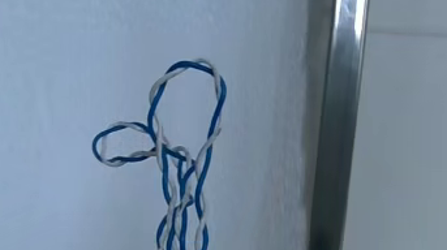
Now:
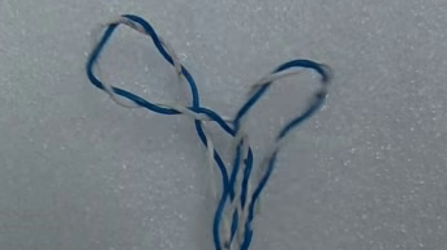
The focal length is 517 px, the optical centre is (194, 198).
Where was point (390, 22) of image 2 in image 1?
out of view
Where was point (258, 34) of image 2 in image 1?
out of view
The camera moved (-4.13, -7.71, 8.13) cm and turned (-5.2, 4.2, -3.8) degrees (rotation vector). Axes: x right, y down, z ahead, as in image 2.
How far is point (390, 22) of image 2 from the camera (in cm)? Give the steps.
Same point in image 1: out of view, so can't triangulate
Estimated depth ≈ 10.3 cm
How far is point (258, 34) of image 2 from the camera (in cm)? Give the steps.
Same point in image 1: out of view, so can't triangulate
Estimated depth ≈ 10.2 cm
